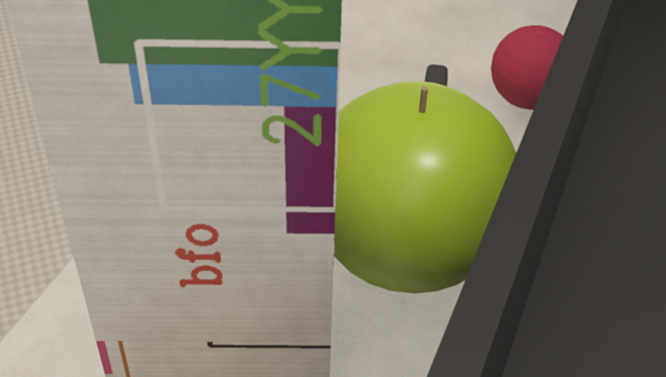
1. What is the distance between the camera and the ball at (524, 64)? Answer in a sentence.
The ball at (524, 64) sits about 421 millimetres away.
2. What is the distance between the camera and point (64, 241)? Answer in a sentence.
Point (64, 241) sits about 1321 millimetres away.
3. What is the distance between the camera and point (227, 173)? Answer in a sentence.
Point (227, 173) sits about 215 millimetres away.
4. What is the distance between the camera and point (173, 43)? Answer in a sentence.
Point (173, 43) sits about 190 millimetres away.
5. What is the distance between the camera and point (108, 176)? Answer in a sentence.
Point (108, 176) sits about 216 millimetres away.
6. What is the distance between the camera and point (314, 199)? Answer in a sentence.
Point (314, 199) sits about 221 millimetres away.
